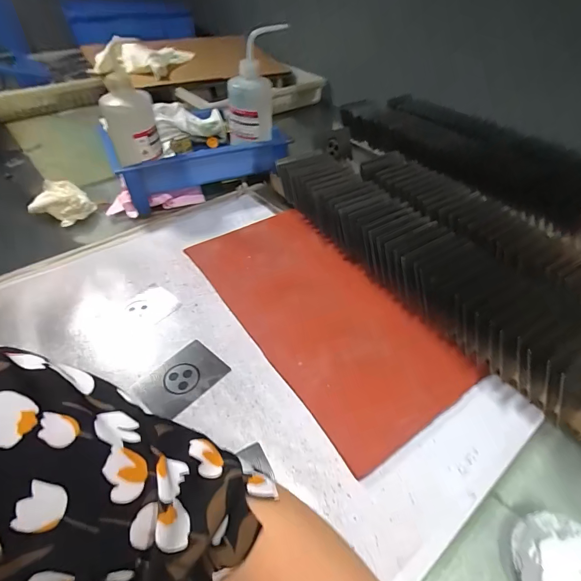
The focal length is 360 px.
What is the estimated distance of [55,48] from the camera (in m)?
1.260

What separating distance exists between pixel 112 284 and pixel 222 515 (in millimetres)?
398

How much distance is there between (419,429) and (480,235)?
0.792ft

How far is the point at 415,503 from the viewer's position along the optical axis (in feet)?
1.021

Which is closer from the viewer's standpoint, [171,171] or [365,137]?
[171,171]

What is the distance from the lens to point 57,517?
6.08 inches

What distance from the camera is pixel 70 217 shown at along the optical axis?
2.007 ft

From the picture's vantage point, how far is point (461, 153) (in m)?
0.675

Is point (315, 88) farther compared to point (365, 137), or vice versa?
point (315, 88)

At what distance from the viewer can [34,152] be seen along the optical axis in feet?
2.929

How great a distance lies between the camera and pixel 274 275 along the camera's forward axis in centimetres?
50.2

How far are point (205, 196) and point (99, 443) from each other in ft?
1.853

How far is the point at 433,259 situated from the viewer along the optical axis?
40.6cm

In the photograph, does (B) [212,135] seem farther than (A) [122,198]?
Yes

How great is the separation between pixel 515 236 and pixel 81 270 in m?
0.578

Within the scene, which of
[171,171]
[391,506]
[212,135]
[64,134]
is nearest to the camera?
[391,506]

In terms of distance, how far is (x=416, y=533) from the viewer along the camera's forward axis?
0.970ft

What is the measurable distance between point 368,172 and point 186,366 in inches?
15.85

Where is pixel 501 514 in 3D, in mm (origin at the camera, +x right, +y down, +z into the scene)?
(181, 193, 313)

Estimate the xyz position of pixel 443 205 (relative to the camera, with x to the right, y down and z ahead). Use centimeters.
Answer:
(20.9, -11.6, 49.8)

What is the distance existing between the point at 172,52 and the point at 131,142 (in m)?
0.750

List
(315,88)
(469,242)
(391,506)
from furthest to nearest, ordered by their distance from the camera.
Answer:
(315,88) > (469,242) > (391,506)

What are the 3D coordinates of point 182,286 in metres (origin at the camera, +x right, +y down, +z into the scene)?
(-0.148, -0.005, 0.499)
